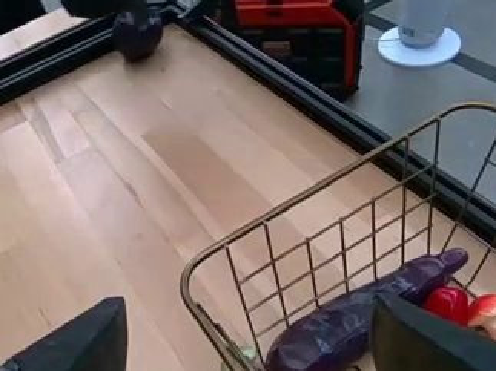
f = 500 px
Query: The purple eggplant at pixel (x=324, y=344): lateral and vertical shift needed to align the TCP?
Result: 6.9 centimetres right, 11.7 centimetres down
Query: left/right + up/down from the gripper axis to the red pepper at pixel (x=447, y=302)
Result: 15.6 centimetres right, 10.0 centimetres down
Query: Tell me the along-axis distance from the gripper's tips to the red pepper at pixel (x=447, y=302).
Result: 20.1 centimetres
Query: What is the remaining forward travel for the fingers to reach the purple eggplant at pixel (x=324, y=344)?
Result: 17.7 centimetres
